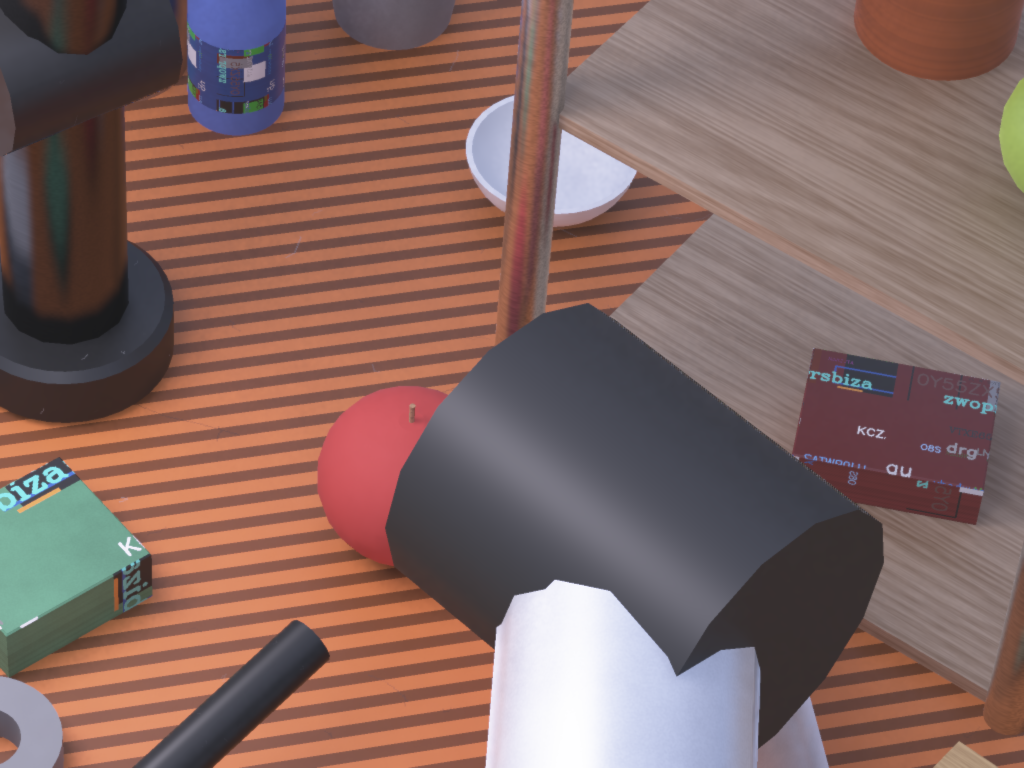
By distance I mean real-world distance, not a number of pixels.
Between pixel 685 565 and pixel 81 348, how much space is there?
0.742 meters

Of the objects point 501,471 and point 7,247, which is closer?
point 501,471

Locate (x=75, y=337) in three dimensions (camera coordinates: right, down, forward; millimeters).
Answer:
(-201, -21, 1843)

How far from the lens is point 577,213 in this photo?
193.1 centimetres

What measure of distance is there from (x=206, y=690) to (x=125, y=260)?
0.211m

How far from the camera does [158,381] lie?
1.873m

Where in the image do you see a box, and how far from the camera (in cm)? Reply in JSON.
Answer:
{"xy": [898, 434], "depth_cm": 183.8}

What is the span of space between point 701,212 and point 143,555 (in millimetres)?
365

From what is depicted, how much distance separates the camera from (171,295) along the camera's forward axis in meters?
1.874

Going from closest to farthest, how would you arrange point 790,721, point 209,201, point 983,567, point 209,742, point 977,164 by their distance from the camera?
point 790,721
point 209,742
point 977,164
point 983,567
point 209,201

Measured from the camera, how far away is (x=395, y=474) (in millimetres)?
1760

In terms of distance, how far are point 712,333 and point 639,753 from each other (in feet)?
2.603

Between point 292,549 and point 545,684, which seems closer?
point 545,684

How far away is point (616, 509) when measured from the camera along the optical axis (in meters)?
1.160

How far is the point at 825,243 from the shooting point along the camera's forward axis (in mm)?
1673

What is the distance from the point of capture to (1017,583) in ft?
5.584

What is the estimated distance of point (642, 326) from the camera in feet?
6.265

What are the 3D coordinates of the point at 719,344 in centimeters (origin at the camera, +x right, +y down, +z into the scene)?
(9.9, -1.9, 190.5)
